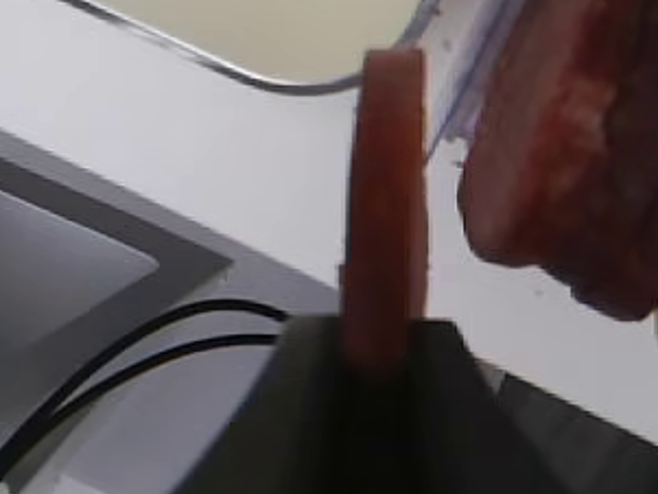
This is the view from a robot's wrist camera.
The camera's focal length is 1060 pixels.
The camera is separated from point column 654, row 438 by two hundred sixty-seven millimetres.
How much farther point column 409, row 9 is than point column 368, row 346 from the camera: eighty-four millimetres.
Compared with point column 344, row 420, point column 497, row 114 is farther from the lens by eighty-one millimetres.
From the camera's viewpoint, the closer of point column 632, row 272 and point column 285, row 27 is point column 632, row 272.
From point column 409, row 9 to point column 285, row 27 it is thirty-one millimetres.
